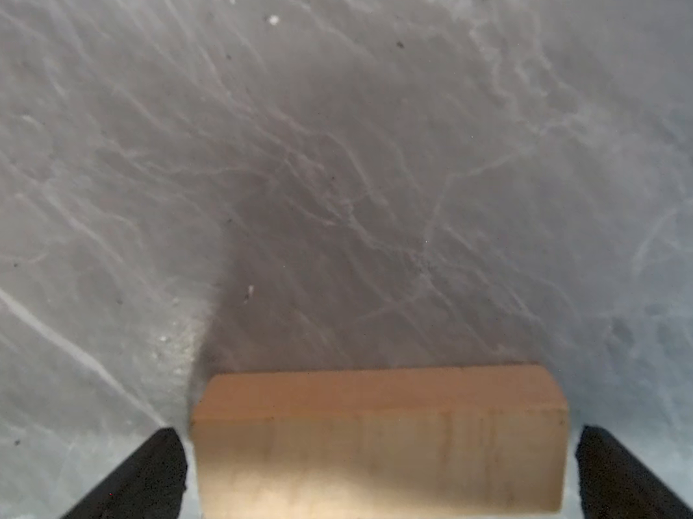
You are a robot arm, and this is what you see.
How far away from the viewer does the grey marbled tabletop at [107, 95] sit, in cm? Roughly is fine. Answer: 9
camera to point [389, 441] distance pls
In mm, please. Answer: 91
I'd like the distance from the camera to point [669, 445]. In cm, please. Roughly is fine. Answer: 11
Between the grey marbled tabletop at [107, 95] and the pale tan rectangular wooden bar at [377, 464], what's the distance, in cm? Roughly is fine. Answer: 9
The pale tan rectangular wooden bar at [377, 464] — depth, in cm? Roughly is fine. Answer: 9
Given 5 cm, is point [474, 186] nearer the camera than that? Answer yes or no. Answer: no
